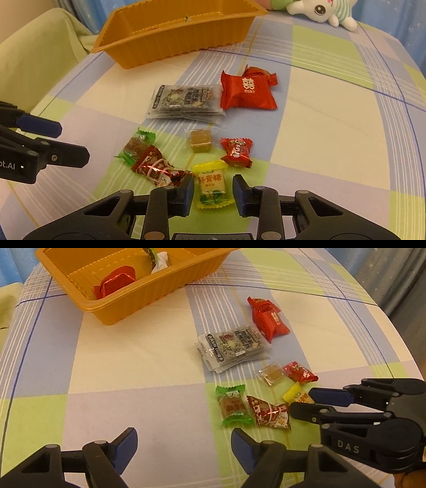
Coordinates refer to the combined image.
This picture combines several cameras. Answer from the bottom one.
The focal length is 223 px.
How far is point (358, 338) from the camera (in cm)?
31.5
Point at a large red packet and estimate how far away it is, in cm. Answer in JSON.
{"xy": [267, 320], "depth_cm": 26.0}
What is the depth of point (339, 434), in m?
0.136
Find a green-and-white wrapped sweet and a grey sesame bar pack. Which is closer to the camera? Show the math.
Green-and-white wrapped sweet: pixel (156, 258), depth ≈ 30.2 cm
Grey sesame bar pack: pixel (231, 345), depth ≈ 23.9 cm
Compare the depths: 23.9 < 30.2
Closer to the camera: grey sesame bar pack
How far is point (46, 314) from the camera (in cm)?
26.7
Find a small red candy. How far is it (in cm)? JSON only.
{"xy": [299, 372], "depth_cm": 23.7}
